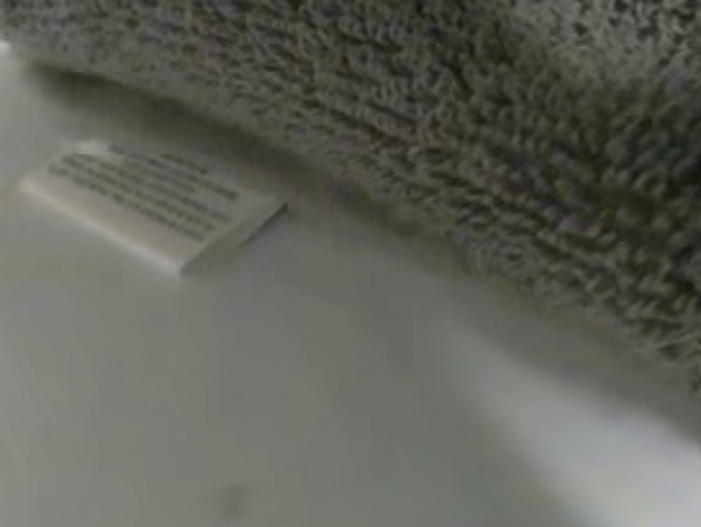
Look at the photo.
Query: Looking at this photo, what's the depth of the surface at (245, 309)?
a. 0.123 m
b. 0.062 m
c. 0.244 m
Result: c
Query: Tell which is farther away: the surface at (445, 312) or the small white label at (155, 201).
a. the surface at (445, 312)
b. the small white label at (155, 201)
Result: b
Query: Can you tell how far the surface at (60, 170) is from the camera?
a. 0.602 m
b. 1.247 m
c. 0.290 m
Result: c
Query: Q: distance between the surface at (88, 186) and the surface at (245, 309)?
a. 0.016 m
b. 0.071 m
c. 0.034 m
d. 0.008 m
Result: b
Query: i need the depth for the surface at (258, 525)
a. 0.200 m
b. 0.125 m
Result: a
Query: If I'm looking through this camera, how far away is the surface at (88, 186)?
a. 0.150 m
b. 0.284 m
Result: b
